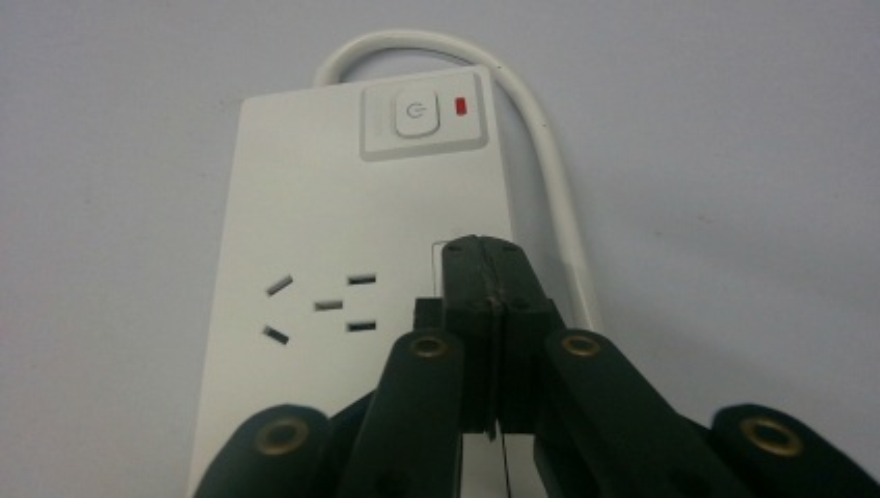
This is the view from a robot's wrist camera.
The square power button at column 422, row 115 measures 0.037 m across.
